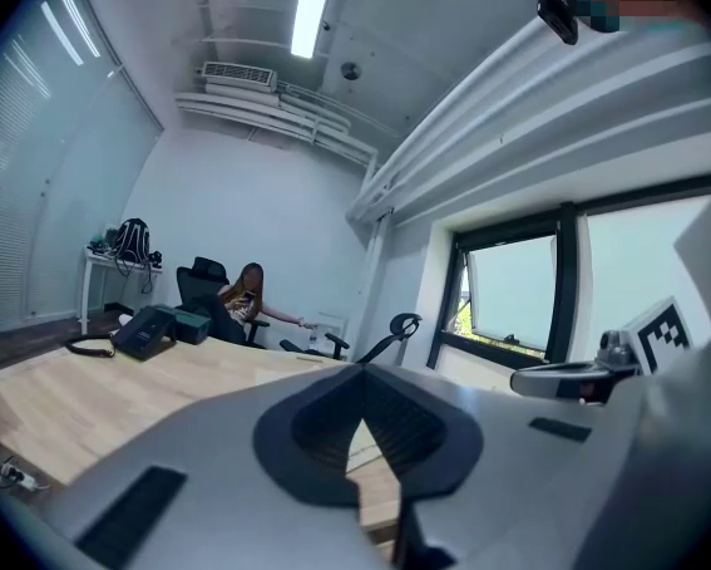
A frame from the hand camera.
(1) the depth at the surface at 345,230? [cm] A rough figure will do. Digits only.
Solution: 229
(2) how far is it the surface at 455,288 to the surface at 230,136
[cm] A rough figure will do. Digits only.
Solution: 314
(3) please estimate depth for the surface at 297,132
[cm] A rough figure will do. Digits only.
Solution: 176
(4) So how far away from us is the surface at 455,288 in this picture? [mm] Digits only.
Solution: 1451
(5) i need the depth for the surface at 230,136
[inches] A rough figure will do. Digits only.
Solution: 69
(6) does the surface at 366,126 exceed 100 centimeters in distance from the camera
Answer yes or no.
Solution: yes
